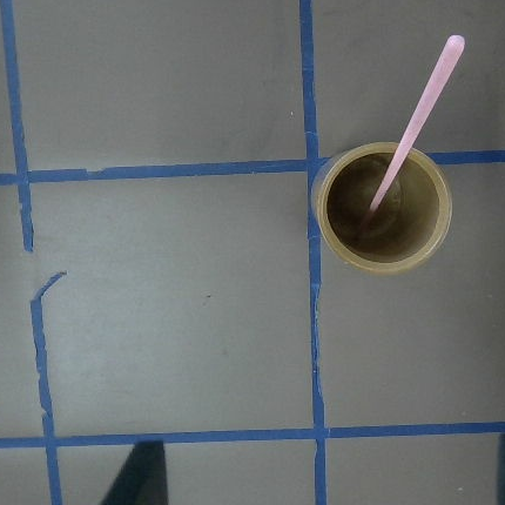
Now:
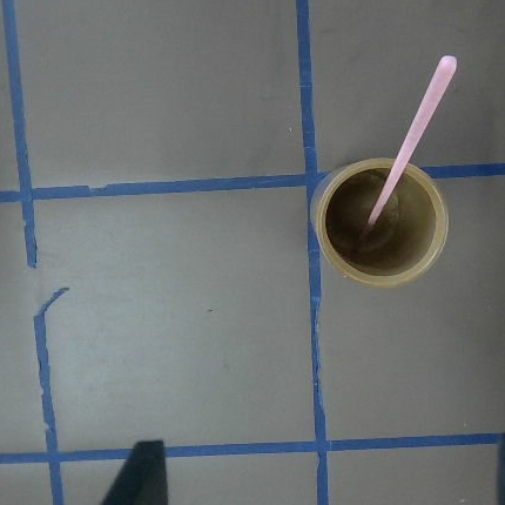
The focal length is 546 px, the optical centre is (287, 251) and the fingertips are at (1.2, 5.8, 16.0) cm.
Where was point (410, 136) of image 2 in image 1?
[415, 119]
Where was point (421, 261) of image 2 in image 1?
[422, 248]
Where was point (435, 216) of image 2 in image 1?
[438, 203]
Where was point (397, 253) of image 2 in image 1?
[399, 239]
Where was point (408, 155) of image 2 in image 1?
[411, 139]
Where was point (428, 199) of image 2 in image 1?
[431, 185]
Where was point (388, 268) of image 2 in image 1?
[389, 255]
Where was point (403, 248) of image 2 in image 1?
[405, 235]
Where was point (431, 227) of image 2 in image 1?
[434, 213]
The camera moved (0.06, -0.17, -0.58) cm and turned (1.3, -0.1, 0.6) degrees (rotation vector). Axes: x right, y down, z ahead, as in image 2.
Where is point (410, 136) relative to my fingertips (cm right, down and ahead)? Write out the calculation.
Same point in image 1: (415, 119)
Lens distortion: small
Corrected for the turn = (415, 119) rotated by (-1.3, 0.1, -0.6) degrees = (414, 131)
Shift in y = 131 - 136 = -5 px, too small to triangulate
Estimated depth ≈ 29.8 cm
Right of the camera = (x - centre x) * depth / focal length = (410 - 287) * 29.8 / 546 = 6.7 cm
Down from the camera = (y - centre y) * depth / focal length = (136 - 251) * 29.8 / 546 = -6.3 cm
Offset = (right, down, depth) - fingertips = (6.7, -6.3, 29.8) - (1.2, 5.8, 16.0) = (5.5, -12.1, 13.8) cm
Between the fingers? no
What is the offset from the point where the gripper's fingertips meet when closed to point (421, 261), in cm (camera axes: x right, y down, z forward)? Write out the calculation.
Same point in image 1: (422, 248)
Lens distortion: small
Corrected for the turn = (422, 248) rotated by (-1.3, 0.1, -0.6) degrees = (423, 259)
Shift in x = 423 - 421 = 2 px, too small to triangulate
Estimated depth ≈ 34.3 cm
Right of the camera = (x - centre x) * depth / focal length = (421 - 287) * 34.3 / 546 = 8.4 cm
Down from the camera = (y - centre y) * depth / focal length = (261 - 251) * 34.3 / 546 = 0.6 cm
Offset = (right, down, depth) - fingertips = (8.4, 0.6, 34.3) - (1.2, 5.8, 16.0) = (7.2, -5.2, 18.3) cm
Between the fingers? no
